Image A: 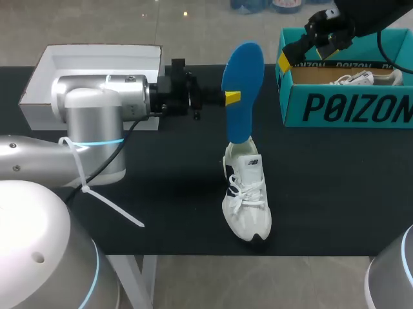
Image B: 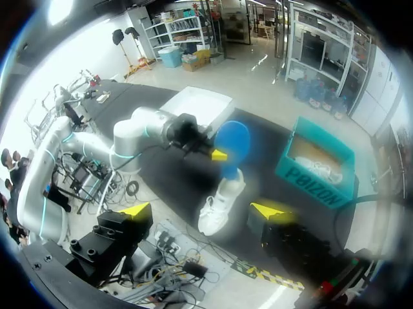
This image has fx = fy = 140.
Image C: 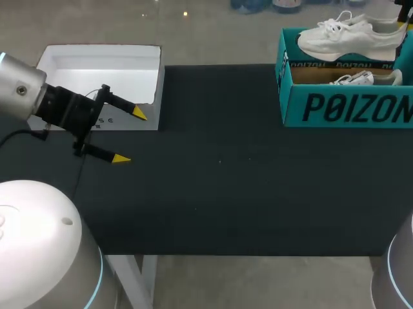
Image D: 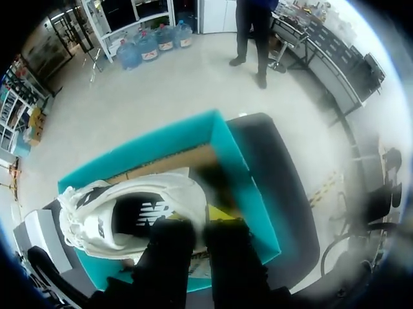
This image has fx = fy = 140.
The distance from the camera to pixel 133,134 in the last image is 121.3 cm.
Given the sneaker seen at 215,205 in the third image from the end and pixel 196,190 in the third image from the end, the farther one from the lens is pixel 196,190 in the third image from the end.
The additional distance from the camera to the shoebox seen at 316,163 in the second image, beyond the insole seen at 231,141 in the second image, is 15.0 cm.
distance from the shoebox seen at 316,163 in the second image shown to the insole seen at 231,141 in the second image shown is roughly 48.7 cm
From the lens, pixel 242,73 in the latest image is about 146.3 cm away.
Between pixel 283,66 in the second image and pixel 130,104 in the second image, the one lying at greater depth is pixel 283,66 in the second image.
